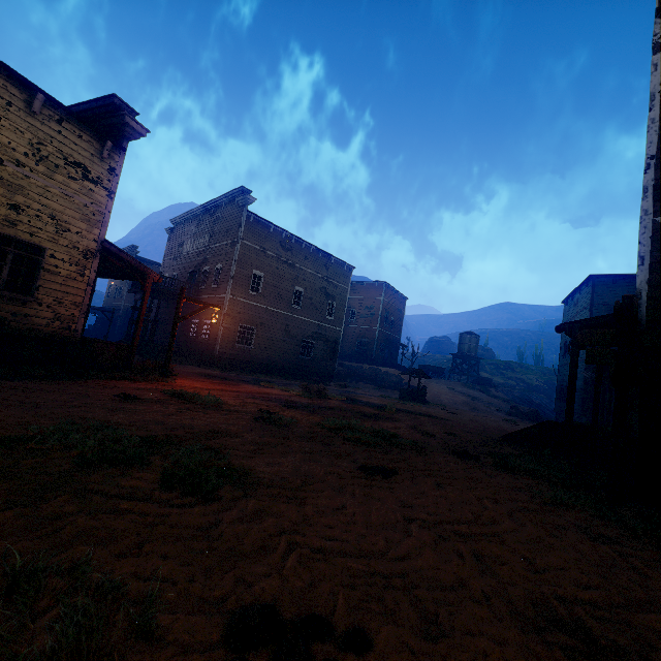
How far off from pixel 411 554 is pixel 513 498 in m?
2.43

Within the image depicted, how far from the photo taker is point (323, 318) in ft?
95.4

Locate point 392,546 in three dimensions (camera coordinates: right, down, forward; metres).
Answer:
(0.54, 1.88, 2.87)

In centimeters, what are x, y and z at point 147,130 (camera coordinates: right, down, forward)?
(-605, -660, 1091)

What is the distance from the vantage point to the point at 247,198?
898 inches

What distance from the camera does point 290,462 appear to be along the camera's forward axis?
4.78 metres

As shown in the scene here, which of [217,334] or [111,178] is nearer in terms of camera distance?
[111,178]

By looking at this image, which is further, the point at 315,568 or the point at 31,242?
the point at 31,242

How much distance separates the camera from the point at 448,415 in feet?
53.3

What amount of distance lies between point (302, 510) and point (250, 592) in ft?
4.28

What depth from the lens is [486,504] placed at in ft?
13.3

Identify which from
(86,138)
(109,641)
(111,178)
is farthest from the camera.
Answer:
(111,178)

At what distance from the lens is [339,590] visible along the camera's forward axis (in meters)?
2.17

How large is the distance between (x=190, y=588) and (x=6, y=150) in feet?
36.7

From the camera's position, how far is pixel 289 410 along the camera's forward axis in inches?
381

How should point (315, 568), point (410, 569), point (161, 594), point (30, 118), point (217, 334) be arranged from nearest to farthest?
point (161, 594) → point (315, 568) → point (410, 569) → point (30, 118) → point (217, 334)

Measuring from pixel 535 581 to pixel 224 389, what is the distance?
10823 mm

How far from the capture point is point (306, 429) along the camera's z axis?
729cm

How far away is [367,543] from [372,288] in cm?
4219

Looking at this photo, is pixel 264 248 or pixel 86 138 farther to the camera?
pixel 264 248

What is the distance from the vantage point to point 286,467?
4.53m

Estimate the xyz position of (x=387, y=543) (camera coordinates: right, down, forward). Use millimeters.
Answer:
(507, 1888, 2926)

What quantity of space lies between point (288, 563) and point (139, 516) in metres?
1.30
